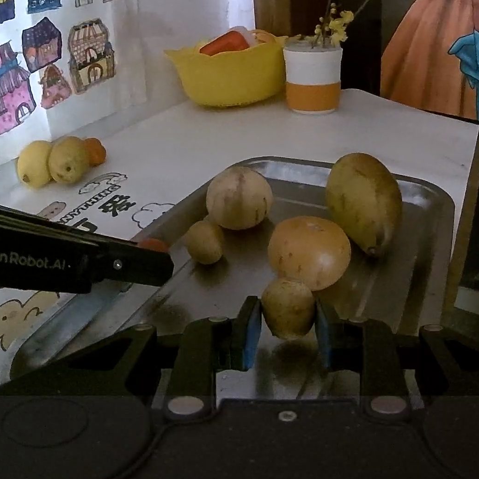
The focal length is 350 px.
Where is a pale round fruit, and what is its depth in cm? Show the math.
Position in the image: (308, 249)
Edge pixels: (272, 234), (347, 266)
Span in pixels = √((347 − 272)² + (266 − 234)²) = 82 px
Physical span ≈ 4.5 cm
Distance = focal length × physical span ÷ span in pixels = 350 × 4.5 ÷ 82 = 19.2 cm
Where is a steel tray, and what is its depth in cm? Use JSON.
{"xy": [400, 288], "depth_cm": 19.7}
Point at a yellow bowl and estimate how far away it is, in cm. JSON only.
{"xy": [249, 76], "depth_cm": 46.8}
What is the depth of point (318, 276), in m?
0.181
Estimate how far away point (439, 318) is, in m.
0.161
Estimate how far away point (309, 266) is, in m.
0.180
